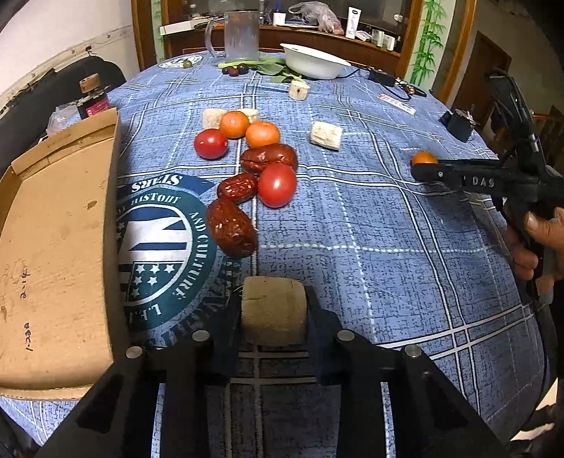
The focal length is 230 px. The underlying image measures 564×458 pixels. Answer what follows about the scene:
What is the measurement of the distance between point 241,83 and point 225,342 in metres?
0.397

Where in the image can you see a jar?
(93, 100)

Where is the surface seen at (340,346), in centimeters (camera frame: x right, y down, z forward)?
(2.2, 4.3, 7.3)

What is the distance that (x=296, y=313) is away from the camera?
0.096m

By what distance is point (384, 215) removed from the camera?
7.02 inches

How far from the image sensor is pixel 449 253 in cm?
16.0

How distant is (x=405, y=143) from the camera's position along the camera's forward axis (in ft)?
0.868

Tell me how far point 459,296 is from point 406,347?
118mm

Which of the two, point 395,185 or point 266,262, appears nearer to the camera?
point 266,262

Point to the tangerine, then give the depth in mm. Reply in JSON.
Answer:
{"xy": [424, 157], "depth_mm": 212}

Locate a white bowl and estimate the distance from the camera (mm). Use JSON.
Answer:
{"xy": [315, 60], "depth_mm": 333}

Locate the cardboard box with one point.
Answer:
(53,251)

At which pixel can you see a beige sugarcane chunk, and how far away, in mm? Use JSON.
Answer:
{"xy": [275, 309], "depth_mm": 95}

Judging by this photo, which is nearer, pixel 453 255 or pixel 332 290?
pixel 332 290

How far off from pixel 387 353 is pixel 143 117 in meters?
0.358

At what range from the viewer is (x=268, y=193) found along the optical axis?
0.156 metres

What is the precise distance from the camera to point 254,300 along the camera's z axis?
9.7cm

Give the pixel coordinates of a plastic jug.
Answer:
(242, 34)

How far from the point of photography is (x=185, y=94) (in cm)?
28.4

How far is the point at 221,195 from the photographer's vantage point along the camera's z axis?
6.19 inches

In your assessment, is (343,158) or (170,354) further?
(343,158)

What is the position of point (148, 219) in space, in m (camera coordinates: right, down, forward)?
(-0.103, -0.008, 0.152)

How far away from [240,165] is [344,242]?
10.3cm
